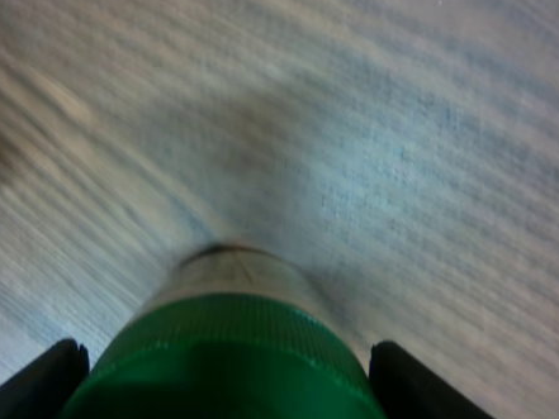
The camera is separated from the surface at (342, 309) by 5.9 in.
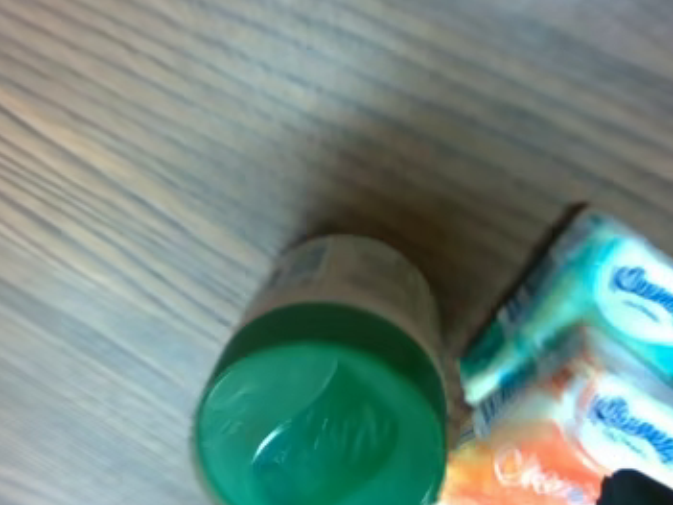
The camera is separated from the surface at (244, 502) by 6.3 in.
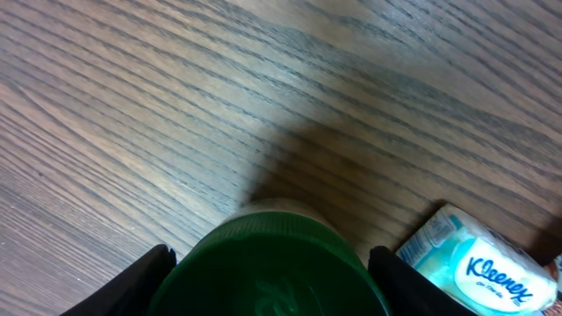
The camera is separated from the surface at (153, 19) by 5.2 in.
